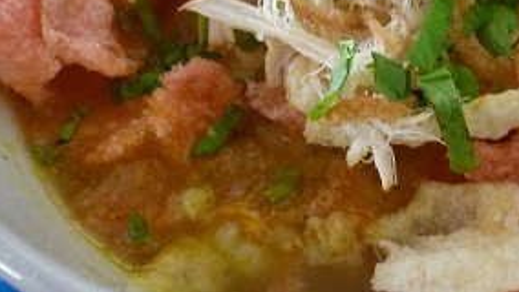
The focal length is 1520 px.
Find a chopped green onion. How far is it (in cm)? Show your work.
Pixel: (450, 117)
Opposite edges: (434, 70), (468, 170)
Size in the image = sqrt((468 - 434)**2 + (170 - 70)**2) = 106 px
Physical size ~ 1.8 cm
Distance = focal length * physical size / size in the image = 1520 * 1.8 / 106 = 25.8 cm
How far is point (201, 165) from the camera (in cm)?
27.2
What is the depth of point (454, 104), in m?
0.256
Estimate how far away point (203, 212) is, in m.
0.263
